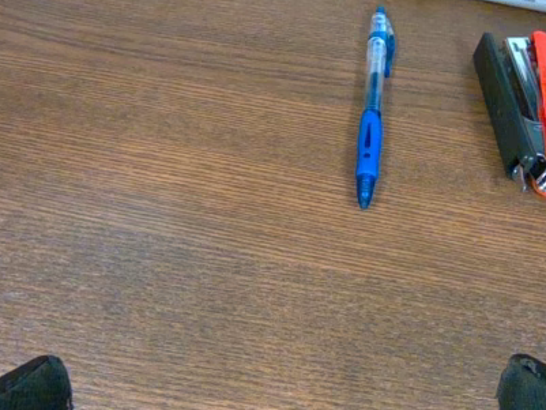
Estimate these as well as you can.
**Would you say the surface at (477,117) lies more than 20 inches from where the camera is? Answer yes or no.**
no

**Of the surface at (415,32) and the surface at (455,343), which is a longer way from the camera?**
the surface at (415,32)

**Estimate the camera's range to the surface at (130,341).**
7.2 inches

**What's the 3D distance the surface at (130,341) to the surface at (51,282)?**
1.8 inches

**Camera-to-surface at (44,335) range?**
7.2 inches

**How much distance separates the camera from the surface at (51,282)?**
7.7 inches

